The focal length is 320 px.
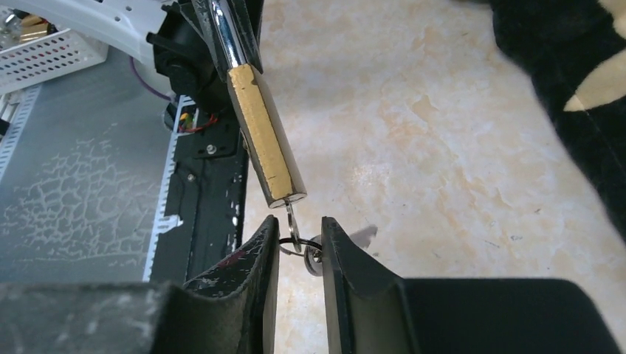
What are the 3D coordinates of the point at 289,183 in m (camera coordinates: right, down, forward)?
(-0.008, 0.001, 0.113)

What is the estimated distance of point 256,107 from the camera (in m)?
0.13

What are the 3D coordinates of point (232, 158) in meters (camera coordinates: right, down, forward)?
(-0.115, -0.029, 0.456)

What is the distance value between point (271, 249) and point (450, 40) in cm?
45.7

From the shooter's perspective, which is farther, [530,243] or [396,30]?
[396,30]

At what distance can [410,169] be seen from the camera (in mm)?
387

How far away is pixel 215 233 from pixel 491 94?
39.5 centimetres

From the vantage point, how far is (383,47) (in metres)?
0.47

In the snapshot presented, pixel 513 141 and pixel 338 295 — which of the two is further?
pixel 513 141

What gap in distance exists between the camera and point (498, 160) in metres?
0.36

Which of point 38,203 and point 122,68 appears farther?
point 122,68

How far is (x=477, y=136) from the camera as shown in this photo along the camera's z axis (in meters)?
0.38

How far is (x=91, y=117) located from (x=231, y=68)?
56.6 centimetres

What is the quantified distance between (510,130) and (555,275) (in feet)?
0.54

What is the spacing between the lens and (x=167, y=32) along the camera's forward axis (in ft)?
1.21

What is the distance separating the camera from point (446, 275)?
334mm

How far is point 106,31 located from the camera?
0.37 m
